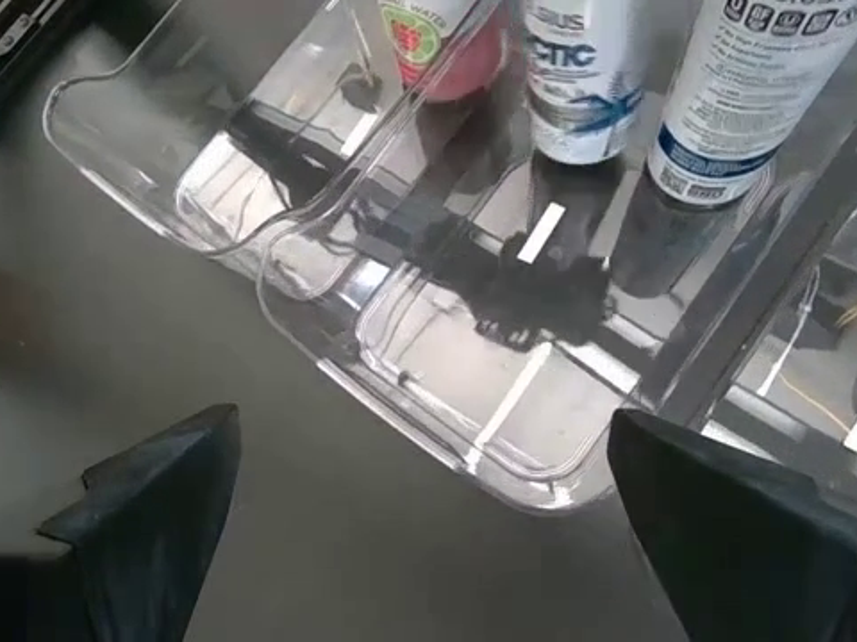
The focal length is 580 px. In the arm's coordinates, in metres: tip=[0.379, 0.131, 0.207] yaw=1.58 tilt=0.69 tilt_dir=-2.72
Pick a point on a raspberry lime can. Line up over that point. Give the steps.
Raspberry lime can: pixel (427, 36)
Spot straight below the gripper: (518, 459)
Gap right in the image ≈ -0.028 m
Gap up in the image ≈ 0.222 m
Image right, in the arm's axes = (cos(yaw), sin(yaw)) = (cos(1.58), sin(1.58)) = (-0.009, 1.000)
Image up, in the arm's axes = (-sin(yaw), cos(yaw)) = (-1.000, -0.009)
Move = gap right * image right + gap up * image up = -0.028 * (-0.009, 1.000) + 0.222 * (-1.000, -0.009) = (-0.222, -0.030) m
Target = tip + move = (0.379, 0.131) + (-0.222, -0.030) = (0.157, 0.101) m
Distance to move = sqrt((-0.222)^2 + (-0.030)^2) = 0.224 m
Lined up already (within 0.02 m)? 0.224 >= 0.02, so no
